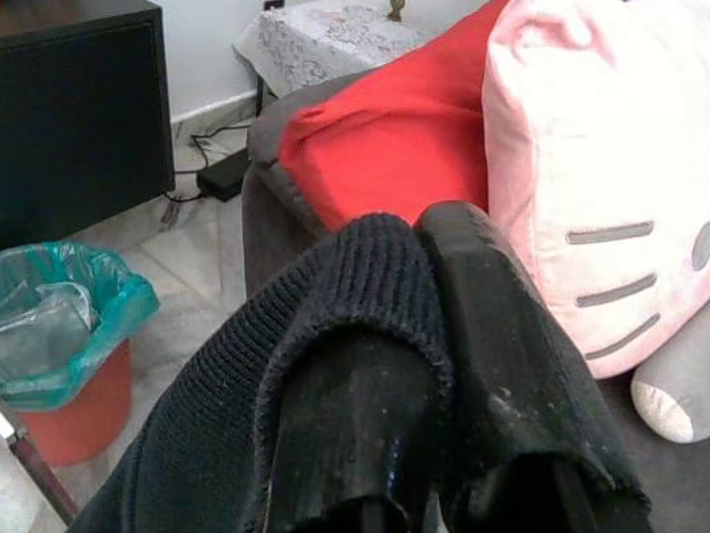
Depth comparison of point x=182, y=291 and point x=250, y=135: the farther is point x=182, y=291.
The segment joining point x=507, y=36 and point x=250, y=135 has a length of 30.7cm.
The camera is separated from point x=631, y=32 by 39.4cm.
